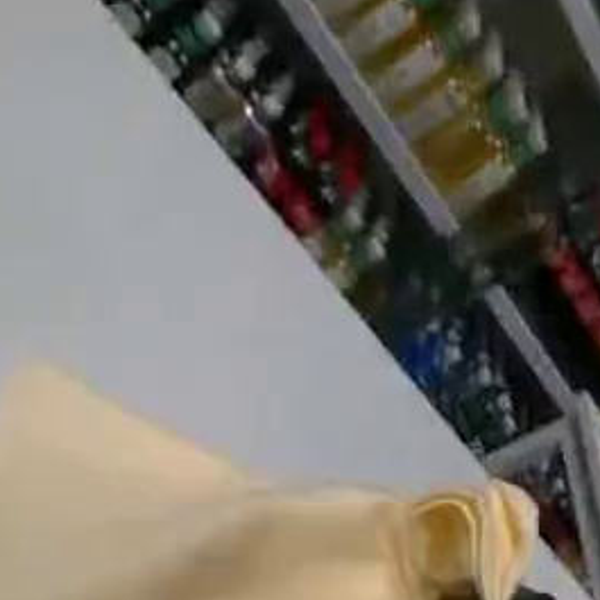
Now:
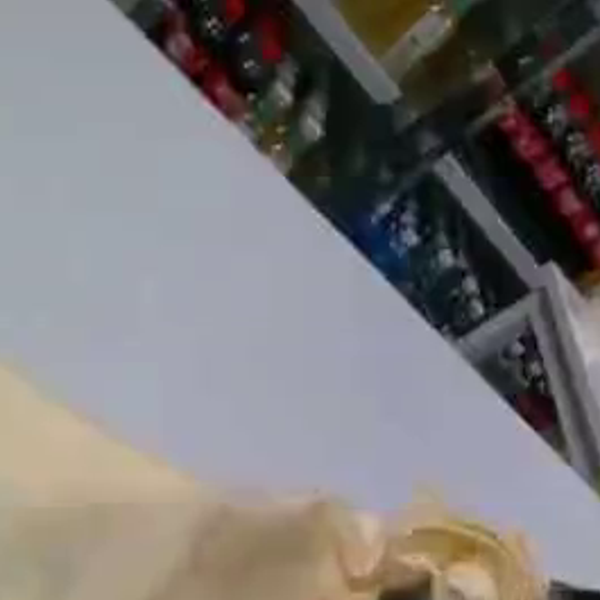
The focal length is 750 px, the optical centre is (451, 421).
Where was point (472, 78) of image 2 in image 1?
[526, 223]
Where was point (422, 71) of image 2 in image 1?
[481, 211]
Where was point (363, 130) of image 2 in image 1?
[421, 254]
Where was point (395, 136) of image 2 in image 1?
[451, 265]
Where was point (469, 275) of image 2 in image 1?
[505, 392]
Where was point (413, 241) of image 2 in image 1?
[455, 357]
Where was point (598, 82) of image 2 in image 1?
out of view
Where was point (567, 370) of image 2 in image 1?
[592, 497]
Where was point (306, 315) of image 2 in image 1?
[383, 456]
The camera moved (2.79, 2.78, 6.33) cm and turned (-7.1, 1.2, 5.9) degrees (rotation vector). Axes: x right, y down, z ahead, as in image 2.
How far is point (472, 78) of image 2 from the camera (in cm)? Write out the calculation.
Same point in image 1: (526, 223)
Lens distortion: small
Corrected for the turn = (526, 223) rotated by (7.1, -1.2, -5.9) degrees = (487, 114)
Parallax in y = 114 - 78 = 36 px
Pixels from centre = 114 - 421 = -307 px
Depth = (focal length * move down - pixels from centre * move ahead) / parallax = (750 * 2.78 - (-307) * 6.33) / 36 = (2085 - (-1943.31)) / 36 = 4028.31 / 36 = 111.9 cm
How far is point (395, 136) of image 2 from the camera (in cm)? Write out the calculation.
Same point in image 1: (451, 265)
Lens distortion: small
Corrected for the turn = (451, 265) rotated by (7.1, -1.2, -5.9) degrees = (414, 167)
Parallax in y = 167 - 136 = 31 px
Pixels from centre = 167 - 421 = -254 px
Depth = (focal length * move down - pixels from centre * move ahead) / parallax = (750 * 2.78 - (-254) * 6.33) / 31 = (2085 - (-1607.82)) / 31 = 3692.82 / 31 = 119.1 cm
